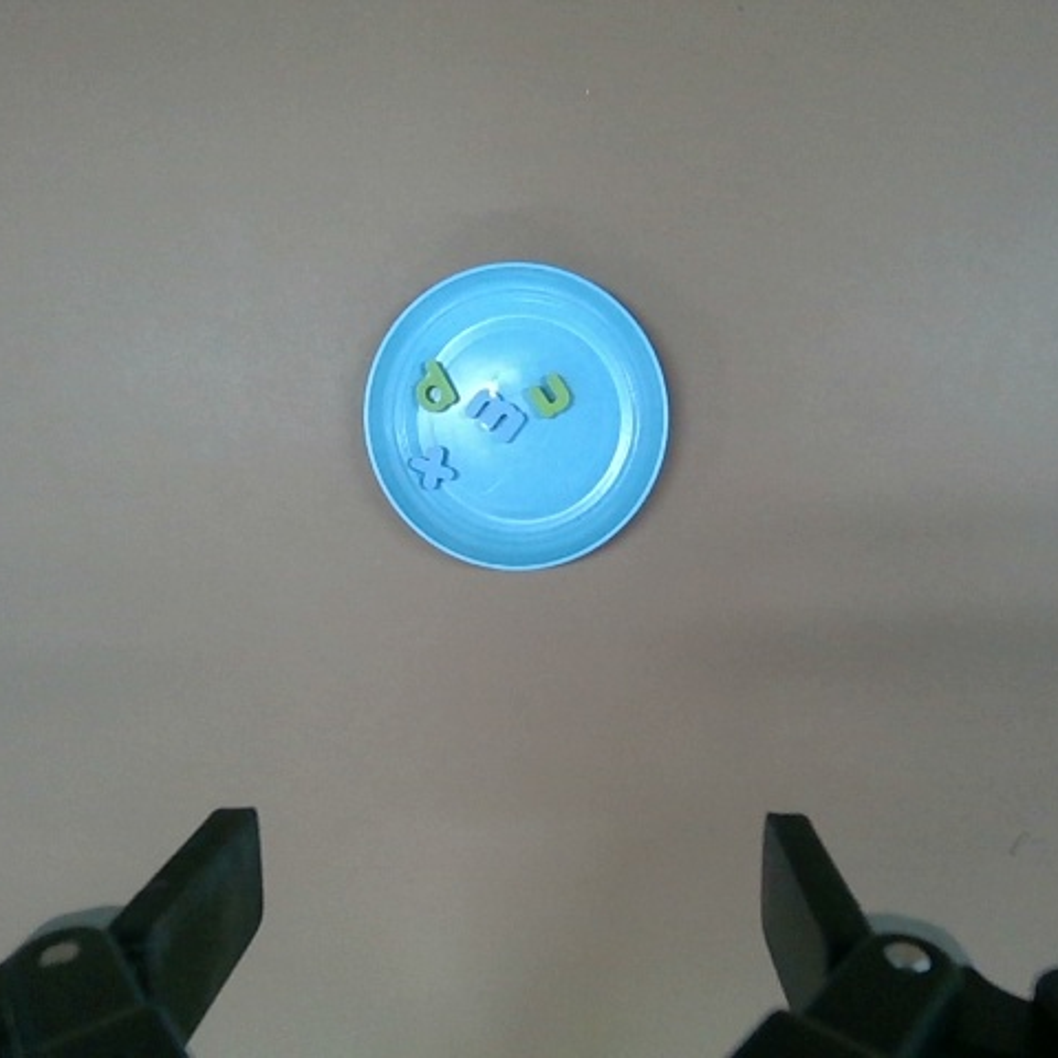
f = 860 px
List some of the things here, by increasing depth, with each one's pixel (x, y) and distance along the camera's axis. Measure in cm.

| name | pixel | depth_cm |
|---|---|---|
| green letter | [554, 395] | 57.3 |
| blue plate | [516, 413] | 57.6 |
| green letter | [435, 391] | 57.7 |
| blue letter | [503, 419] | 57.8 |
| blue letter | [433, 468] | 58.2 |

